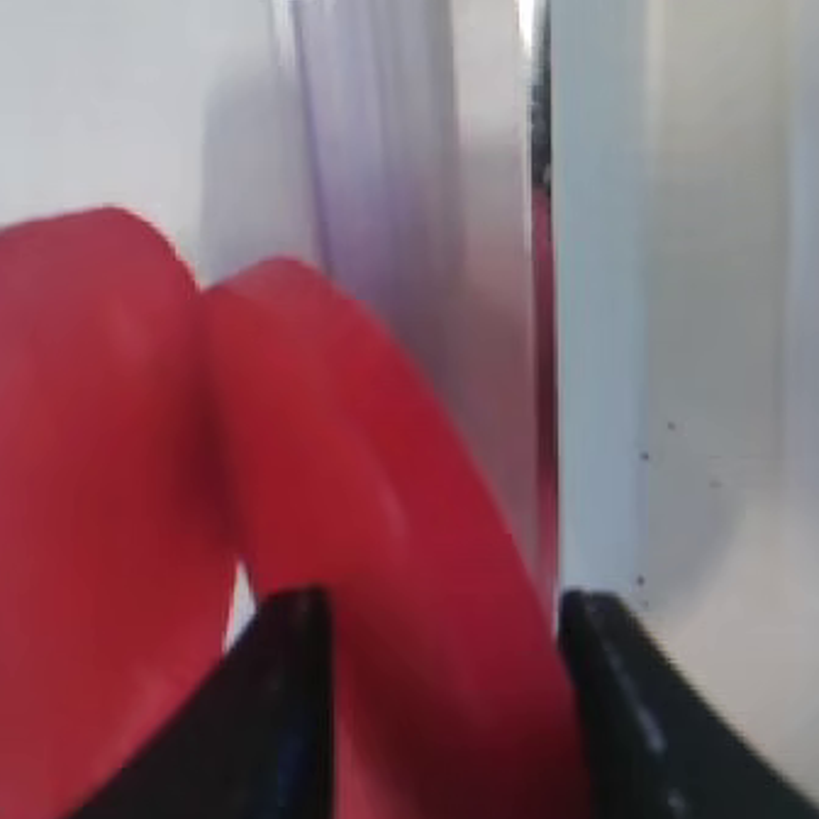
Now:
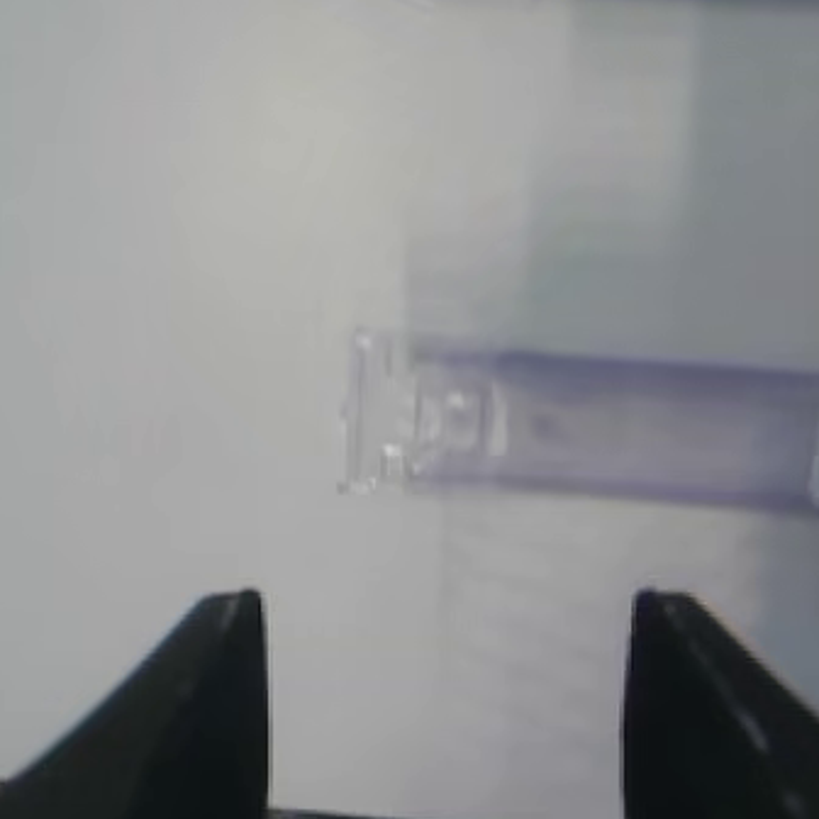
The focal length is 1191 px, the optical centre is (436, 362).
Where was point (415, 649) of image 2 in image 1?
out of view
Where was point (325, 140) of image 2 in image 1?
out of view
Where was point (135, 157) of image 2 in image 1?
out of view
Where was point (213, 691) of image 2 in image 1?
on the gripper
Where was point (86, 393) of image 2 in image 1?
out of view
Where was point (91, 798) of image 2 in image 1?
on the gripper
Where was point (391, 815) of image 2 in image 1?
out of view
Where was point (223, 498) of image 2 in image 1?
out of view
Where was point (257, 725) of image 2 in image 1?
on the gripper
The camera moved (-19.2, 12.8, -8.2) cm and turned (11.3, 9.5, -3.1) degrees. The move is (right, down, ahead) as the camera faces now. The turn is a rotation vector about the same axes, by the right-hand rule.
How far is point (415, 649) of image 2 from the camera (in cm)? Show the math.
In image 1: out of view, so can't triangulate
Depth ≈ 28.9 cm
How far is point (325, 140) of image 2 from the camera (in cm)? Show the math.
In image 1: out of view, so can't triangulate
Depth ≈ 26.3 cm
